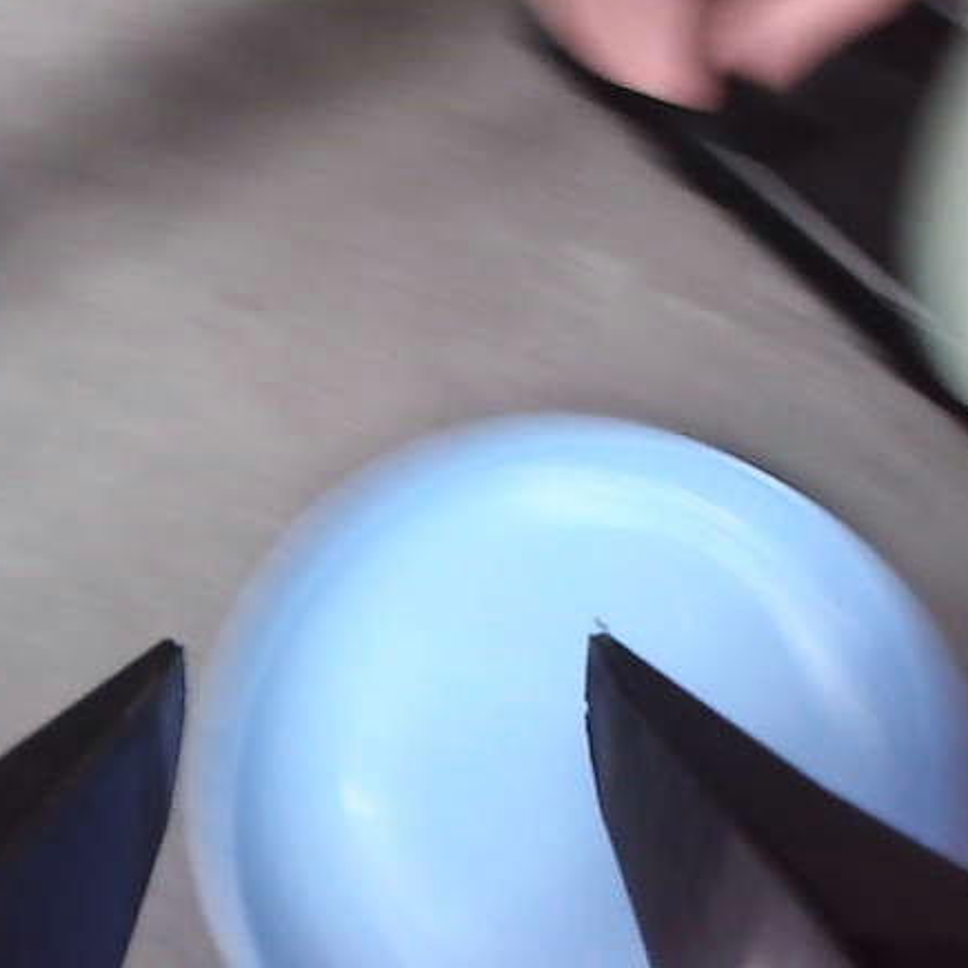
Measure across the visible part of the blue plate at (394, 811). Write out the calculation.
Real size ≈ 22.4 cm
Edges: (200, 692), (964, 692)
Size in pixels = 964 - 200 = 764 px
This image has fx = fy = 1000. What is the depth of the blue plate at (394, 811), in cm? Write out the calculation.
Distance = focal length · real size / size in pixels = 1000 · 22.4 / 764 = 29.3 cm
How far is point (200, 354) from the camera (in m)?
0.349
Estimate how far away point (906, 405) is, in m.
0.323
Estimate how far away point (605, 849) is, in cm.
27.9
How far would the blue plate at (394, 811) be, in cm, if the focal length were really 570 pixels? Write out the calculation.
Distance = focal length · real size / size in pixels = 570 · 22.4 / 764 = 16.7 cm
